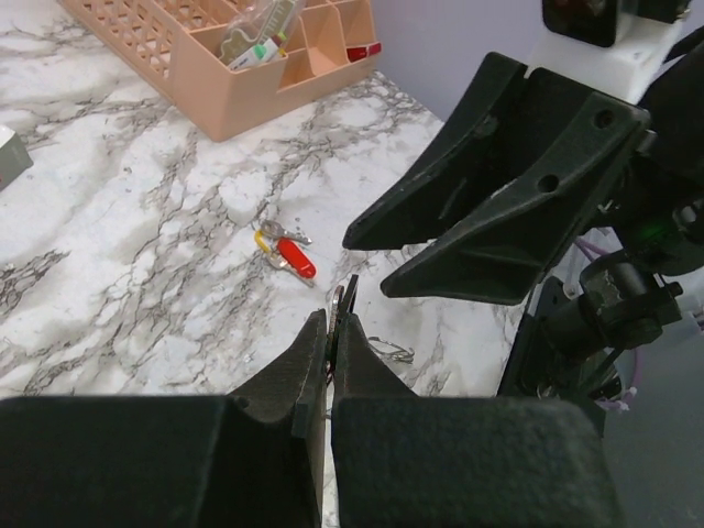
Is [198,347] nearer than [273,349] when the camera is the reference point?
Yes

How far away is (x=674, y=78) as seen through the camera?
0.218 m

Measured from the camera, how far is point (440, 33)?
2.126 ft

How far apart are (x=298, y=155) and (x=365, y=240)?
1.088ft

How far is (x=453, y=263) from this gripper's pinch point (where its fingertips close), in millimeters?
68

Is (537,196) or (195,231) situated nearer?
(537,196)

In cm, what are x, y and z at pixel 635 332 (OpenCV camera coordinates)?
(26.5, 6.0, 40.5)

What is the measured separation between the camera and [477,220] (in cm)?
18.4

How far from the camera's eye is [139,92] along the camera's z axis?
0.457 meters

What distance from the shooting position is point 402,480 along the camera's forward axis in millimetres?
30

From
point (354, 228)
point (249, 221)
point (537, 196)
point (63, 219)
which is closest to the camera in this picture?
point (537, 196)

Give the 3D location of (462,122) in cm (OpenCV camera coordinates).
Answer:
(5.3, -7.2, 21.2)

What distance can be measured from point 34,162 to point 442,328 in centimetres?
40.9

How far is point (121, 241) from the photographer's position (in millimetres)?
359

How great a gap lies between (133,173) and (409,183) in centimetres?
30.7

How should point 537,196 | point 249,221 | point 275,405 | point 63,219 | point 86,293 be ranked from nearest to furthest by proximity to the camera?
point 275,405, point 537,196, point 86,293, point 63,219, point 249,221

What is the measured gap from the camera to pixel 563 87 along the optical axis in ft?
0.644

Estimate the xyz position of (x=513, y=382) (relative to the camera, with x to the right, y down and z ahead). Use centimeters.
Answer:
(16.8, 12.0, 45.7)

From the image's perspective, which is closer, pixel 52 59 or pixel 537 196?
pixel 537 196

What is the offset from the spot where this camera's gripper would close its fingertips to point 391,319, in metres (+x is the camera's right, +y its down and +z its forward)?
(0.042, 0.032, 0.286)

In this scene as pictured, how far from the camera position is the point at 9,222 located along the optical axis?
32.9 centimetres

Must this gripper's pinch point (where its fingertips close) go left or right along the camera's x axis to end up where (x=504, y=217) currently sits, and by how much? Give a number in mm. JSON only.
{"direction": "right", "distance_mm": 70}

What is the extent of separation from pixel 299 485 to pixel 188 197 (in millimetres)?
391

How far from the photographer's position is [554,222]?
7.62 inches

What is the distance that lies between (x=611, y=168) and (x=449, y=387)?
0.288m

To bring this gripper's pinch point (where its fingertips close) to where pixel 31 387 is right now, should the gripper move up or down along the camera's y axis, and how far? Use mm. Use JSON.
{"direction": "down", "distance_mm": 58}

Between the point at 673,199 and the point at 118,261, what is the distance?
0.401 meters
